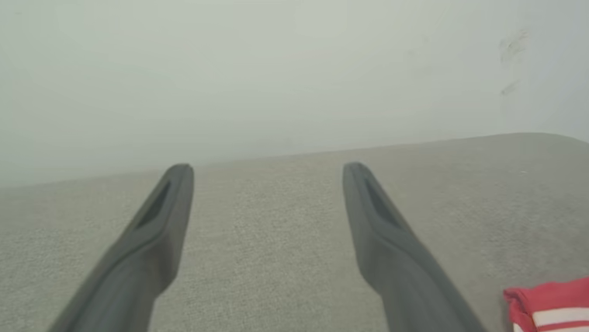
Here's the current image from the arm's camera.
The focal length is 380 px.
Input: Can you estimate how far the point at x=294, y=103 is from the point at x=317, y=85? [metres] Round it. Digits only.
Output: 0.05
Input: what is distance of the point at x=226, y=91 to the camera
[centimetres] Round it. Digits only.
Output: 58
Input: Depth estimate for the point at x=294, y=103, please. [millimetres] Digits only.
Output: 633
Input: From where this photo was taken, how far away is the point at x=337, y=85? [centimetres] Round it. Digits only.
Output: 65
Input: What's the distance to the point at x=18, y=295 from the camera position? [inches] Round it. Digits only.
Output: 10
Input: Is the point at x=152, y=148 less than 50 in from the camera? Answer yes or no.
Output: Yes.
